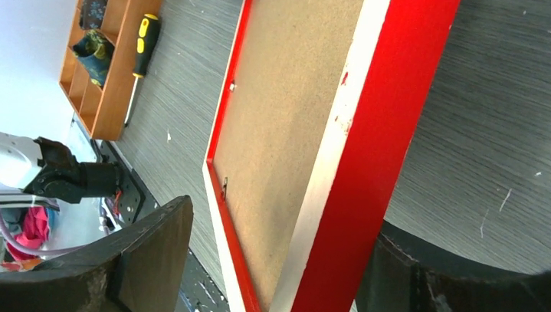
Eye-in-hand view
| spatial distance the spot at 86,120 to the yellow-handled screwdriver at 140,43 | 8.0 inches. |
| the spot at 326,103–the spot at 185,28 distance | 16.7 inches. |
| farther item, the spot at 326,103 vs the yellow-handled screwdriver at 140,43 | The yellow-handled screwdriver at 140,43. |
| point-to-point distance the spot at 305,27–the spot at 60,263 | 6.5 inches. |
| nearer to lens (the spot at 128,228 / the spot at 86,120) | The spot at 128,228. |
| farther one between the spot at 185,28 and the spot at 305,27 | The spot at 185,28. |
